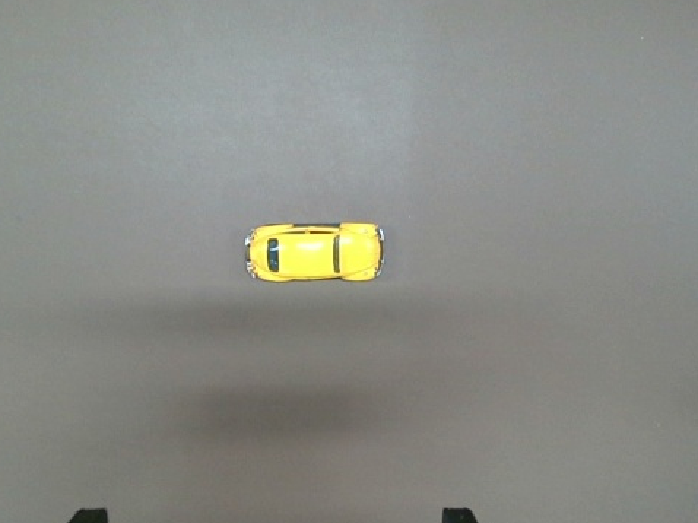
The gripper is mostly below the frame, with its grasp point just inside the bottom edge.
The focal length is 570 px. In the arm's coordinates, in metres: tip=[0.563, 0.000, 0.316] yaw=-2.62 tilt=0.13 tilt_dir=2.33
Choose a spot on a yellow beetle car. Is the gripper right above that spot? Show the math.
Yellow beetle car: at (314, 253)
Spot straight below the gripper: (288, 300)
Offset right in the picture ≈ 0.021 m
Offset up in the picture ≈ 0.043 m
Picture right, in the arm's axes = (cos(yaw), sin(yaw)) = (cos(-2.62), sin(-2.62)) = (-0.867, -0.498)
Picture up, in the arm's axes = (-sin(yaw), cos(yaw)) = (0.498, -0.867)
Move = offset right * picture right + offset up * picture up = 0.021 * (-0.867, -0.498) + 0.043 * (0.498, -0.867) = (0.003, -0.048) m
Target = tip + move = (0.563, 0.000) + (0.003, -0.048) = (0.566, -0.048) m
Length of the move = sqrt(0.003^2 + (-0.048)^2) = 0.048 m
Lined up (within 0.02 m)? 0.048 >= 0.02, so no
